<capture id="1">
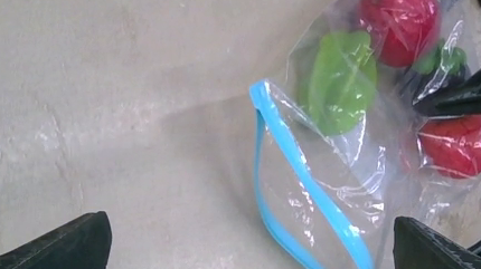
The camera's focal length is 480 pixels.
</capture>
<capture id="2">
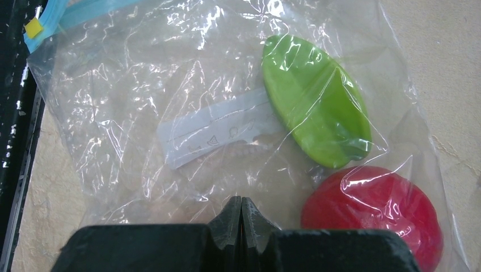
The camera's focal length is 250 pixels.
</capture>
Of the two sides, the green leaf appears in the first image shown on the right.
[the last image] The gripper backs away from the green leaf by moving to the left.
